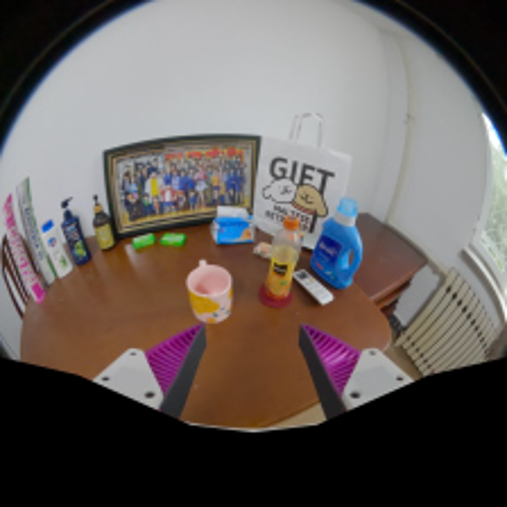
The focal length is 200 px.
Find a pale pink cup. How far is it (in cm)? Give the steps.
Location: (209, 286)
Edge pixels: (209, 265), (209, 322)
Apparent span = 322 - 265 = 57 px
Physical span ≈ 12.7 cm
Distance = focal length × physical span / apparent span = 200 × 12.7 / 57 = 44.6 cm
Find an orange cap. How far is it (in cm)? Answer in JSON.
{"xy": [290, 222], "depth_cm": 37.3}
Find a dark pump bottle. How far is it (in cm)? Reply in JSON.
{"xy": [102, 227], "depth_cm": 52.4}
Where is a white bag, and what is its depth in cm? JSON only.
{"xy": [306, 182], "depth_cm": 58.6}
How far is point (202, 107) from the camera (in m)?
0.588
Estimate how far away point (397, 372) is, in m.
0.062
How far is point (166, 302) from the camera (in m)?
0.450
